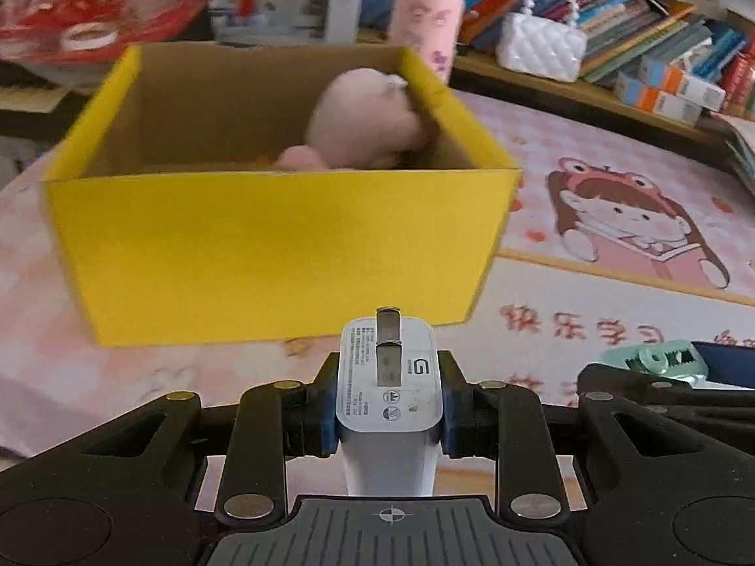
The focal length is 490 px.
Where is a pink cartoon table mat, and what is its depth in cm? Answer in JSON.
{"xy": [622, 213], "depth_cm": 47.9}
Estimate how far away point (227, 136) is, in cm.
40.4
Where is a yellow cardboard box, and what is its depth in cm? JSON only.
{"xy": [275, 245], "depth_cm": 23.6}
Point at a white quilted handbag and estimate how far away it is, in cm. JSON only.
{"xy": [541, 46], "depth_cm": 63.9}
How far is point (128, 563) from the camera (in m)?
0.044
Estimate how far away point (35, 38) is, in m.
0.495
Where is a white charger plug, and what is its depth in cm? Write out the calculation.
Pixel: (388, 383)
Edge pixels: (337, 402), (442, 402)
Size in the image = 442 − 337 = 105 px
Physical size ≈ 2.4 cm
Depth = focal length × physical size / size in the image = 490 × 2.4 / 105 = 11.2 cm
